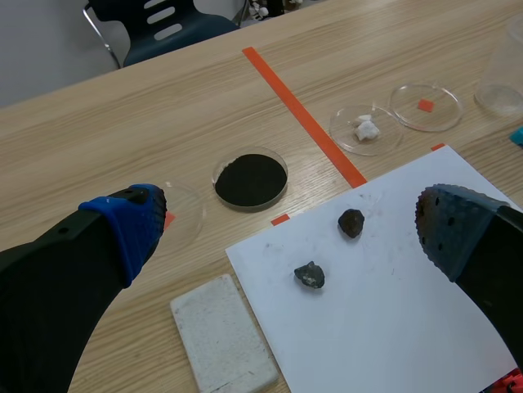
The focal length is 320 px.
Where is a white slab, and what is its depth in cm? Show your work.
Position in the image: (230, 358)
Edge pixels: (189, 357), (254, 326)
Span in the image = sqrt((254 - 189)^2 + (357 - 326)^2) = 72 px
Actual span ≈ 6.0 cm
Depth = focal length * actual span / span in the image = 320 * 6.0 / 72 = 26.7 cm
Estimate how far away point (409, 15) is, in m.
0.560
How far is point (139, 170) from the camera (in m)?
0.405
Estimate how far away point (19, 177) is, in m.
0.415
